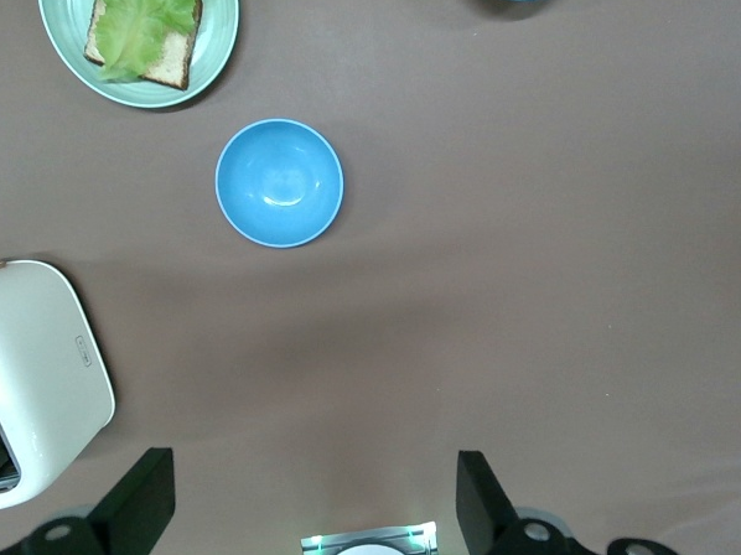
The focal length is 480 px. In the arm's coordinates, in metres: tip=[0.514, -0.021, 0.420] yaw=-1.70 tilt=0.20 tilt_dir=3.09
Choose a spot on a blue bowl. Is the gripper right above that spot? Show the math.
Blue bowl: at (279, 181)
Where the gripper would land: (333, 229)
Gap right in the picture: about -0.060 m
Gap up in the picture: about 0.059 m
Picture right, in the arm's axes = (cos(yaw), sin(yaw)) = (cos(-1.70), sin(-1.70)) = (-0.129, -0.992)
Picture up, in the arm's axes = (-sin(yaw), cos(yaw)) = (0.992, -0.129)
Move = gap right * picture right + gap up * picture up = -0.060 * (-0.129, -0.992) + 0.059 * (0.992, -0.129) = (0.066, 0.052) m
New position = tip + move = (0.514, -0.021) + (0.066, 0.052) = (0.580, 0.031) m
Distance to move = sqrt(0.066^2 + 0.052^2) = 0.084 m
Lined up (within 0.02 m)? 0.084 >= 0.02, so no
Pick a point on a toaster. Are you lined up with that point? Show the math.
Toaster: at (29, 384)
Where the gripper would land: (333, 229)
Gap right in the picture: about -0.301 m
Gap up in the picture: about -0.120 m
Picture right, in the arm's axes = (cos(yaw), sin(yaw)) = (cos(-1.70), sin(-1.70)) = (-0.129, -0.992)
Picture up, in the arm's axes = (-sin(yaw), cos(yaw)) = (0.992, -0.129)
Move = gap right * picture right + gap up * picture up = -0.301 * (-0.129, -0.992) + (-0.120) * (0.992, -0.129) = (-0.080, 0.314) m
New position = tip + move = (0.514, -0.021) + (-0.080, 0.314) = (0.434, 0.293) m
Distance to move = sqrt((-0.080)^2 + 0.314^2) = 0.324 m
Lined up (within 0.02 m)? 0.324 >= 0.02, so no
